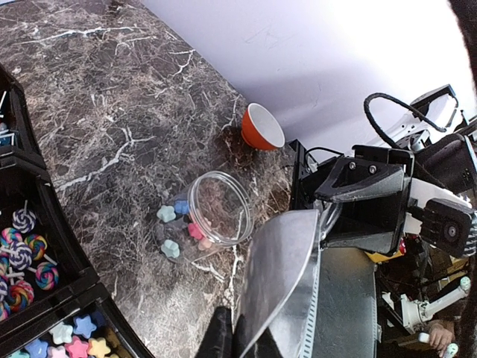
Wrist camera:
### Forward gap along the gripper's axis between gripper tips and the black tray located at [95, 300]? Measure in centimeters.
6 centimeters

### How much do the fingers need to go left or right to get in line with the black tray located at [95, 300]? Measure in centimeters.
12 centimeters left

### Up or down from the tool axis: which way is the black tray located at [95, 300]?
down

